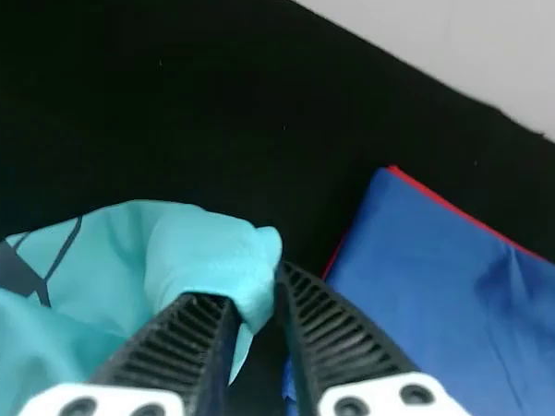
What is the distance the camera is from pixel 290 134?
0.303 metres

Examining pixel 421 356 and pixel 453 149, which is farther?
pixel 453 149

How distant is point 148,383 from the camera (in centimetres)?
8.4

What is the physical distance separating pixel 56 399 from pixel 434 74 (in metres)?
0.360

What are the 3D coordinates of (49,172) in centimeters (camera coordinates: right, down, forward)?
(-14.2, -2.2, 26.1)

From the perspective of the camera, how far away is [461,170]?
325 millimetres

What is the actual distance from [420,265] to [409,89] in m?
0.152

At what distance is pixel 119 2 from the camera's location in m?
0.306

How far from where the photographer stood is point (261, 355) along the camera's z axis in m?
0.258

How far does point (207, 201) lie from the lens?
27.7cm

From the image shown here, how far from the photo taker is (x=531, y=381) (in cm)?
25.0

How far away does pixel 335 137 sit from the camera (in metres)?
0.310

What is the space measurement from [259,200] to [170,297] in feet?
0.575

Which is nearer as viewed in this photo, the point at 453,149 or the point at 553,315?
the point at 553,315

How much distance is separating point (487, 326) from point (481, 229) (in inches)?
2.50

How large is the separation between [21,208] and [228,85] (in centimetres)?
15.7

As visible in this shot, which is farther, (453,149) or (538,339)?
(453,149)

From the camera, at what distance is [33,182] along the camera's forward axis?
25.7 centimetres

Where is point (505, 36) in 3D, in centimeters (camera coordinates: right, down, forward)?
(16.8, -12.6, 30.7)

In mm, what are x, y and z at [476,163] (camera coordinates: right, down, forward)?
(155, -35, 329)

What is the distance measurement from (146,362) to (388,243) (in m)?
0.200
